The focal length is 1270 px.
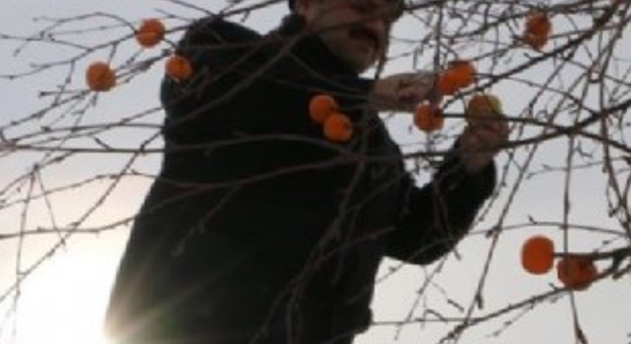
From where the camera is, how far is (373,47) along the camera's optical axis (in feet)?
9.87

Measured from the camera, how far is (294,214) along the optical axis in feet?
9.18

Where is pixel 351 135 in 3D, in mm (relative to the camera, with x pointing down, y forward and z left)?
(-74, 2564, -72)

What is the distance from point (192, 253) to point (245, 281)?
0.14 metres

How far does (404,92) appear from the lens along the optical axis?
2504mm

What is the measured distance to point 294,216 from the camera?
9.16 feet

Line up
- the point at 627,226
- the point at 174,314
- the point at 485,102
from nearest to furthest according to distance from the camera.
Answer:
the point at 627,226
the point at 485,102
the point at 174,314

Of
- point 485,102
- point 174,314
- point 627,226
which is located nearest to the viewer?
point 627,226

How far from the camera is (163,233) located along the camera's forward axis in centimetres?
281

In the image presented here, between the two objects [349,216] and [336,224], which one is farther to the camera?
[349,216]

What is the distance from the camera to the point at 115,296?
282cm

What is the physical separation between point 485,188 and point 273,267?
1.89ft

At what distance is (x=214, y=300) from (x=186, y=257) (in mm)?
127

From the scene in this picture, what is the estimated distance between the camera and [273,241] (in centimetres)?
276

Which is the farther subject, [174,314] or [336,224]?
[174,314]

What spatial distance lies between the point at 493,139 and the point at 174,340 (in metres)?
0.84

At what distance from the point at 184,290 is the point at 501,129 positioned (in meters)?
0.83

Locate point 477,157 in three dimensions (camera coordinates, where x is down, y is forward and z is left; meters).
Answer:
(-0.03, 2.50, -0.32)

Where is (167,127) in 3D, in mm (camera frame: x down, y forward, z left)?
(-79, 2252, 258)

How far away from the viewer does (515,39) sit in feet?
7.89

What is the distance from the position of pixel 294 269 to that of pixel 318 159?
0.25m

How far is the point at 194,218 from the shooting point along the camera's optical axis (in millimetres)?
2822

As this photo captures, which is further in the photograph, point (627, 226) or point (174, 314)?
point (174, 314)
